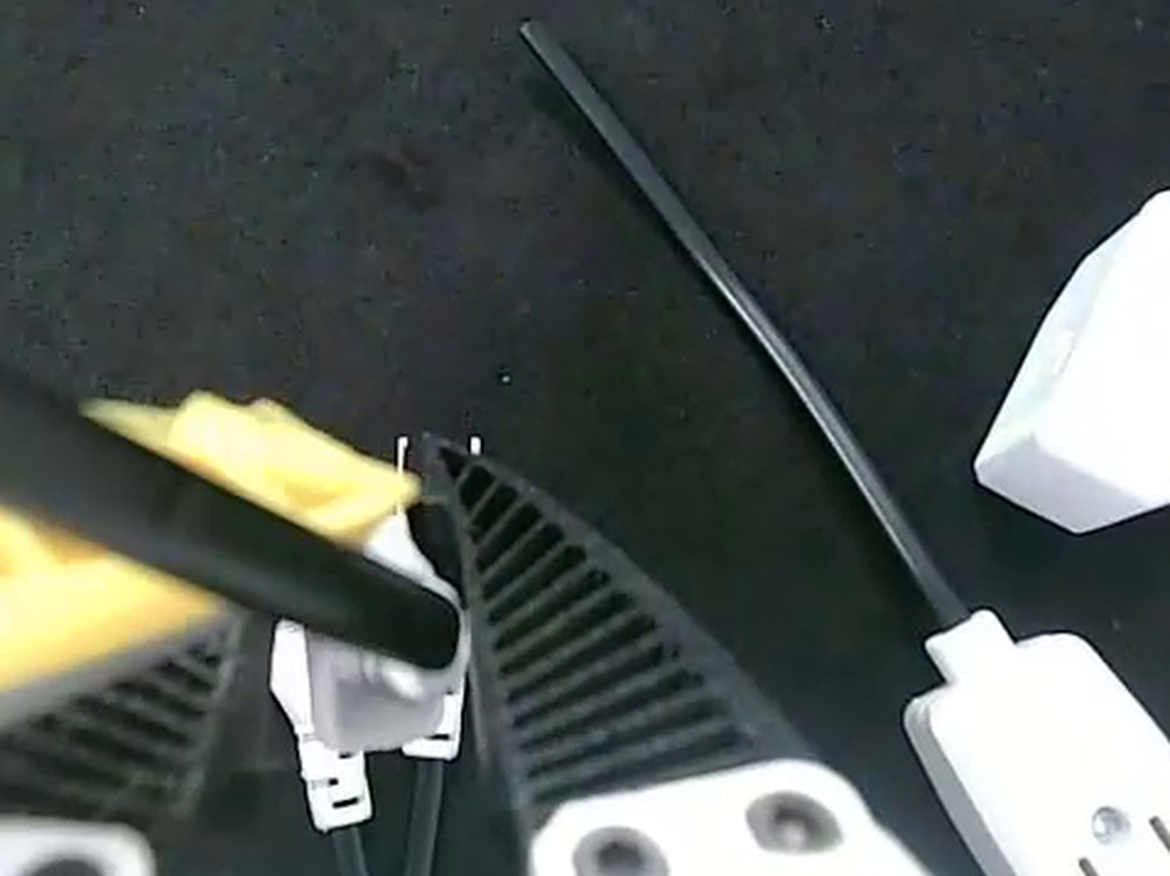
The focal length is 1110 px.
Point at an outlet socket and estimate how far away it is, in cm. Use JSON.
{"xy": [1075, 793], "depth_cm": 15.6}
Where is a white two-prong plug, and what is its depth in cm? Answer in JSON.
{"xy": [337, 781], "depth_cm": 18.4}
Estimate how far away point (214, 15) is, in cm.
23.4
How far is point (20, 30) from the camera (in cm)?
23.8
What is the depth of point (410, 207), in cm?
21.5
